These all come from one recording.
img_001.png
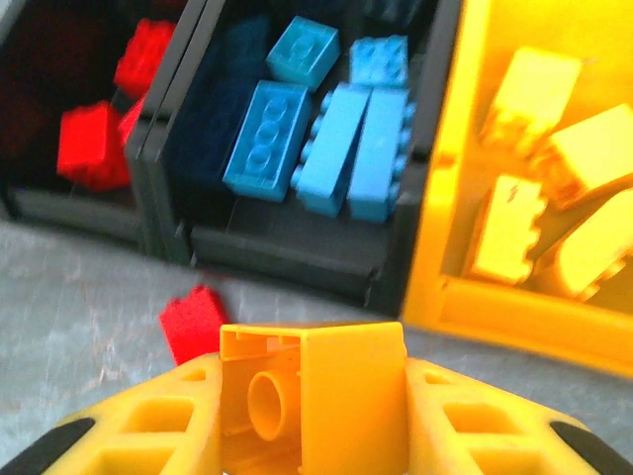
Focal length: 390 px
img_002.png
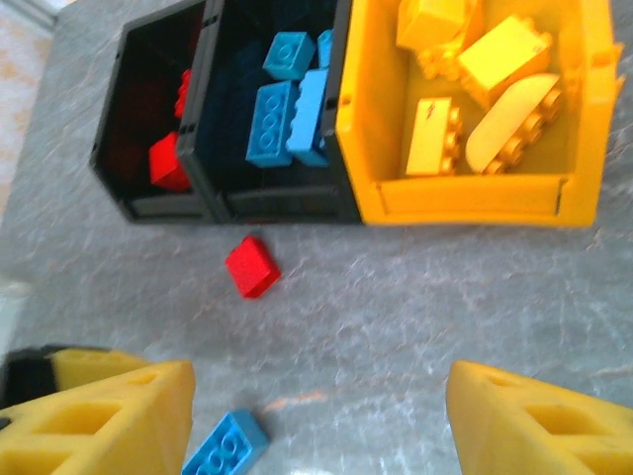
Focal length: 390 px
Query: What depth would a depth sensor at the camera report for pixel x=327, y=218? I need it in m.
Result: 0.252m.
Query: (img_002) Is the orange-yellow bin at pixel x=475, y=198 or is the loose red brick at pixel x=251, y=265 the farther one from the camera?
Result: The loose red brick.
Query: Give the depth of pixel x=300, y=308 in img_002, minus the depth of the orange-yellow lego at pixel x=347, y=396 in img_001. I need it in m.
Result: 0.212m.
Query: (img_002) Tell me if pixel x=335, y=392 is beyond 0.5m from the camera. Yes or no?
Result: No.
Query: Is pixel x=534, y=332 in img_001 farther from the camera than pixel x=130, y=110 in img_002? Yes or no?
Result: No.
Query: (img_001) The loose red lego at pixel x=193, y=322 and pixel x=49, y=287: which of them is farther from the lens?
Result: Pixel x=49, y=287.
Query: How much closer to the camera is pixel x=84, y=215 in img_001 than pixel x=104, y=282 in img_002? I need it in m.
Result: 0.205m.
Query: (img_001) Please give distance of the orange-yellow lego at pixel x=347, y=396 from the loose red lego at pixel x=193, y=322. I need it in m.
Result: 0.151m.
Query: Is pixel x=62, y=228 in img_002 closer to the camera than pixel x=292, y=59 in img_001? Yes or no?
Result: No.
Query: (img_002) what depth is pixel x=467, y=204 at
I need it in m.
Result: 0.205m.
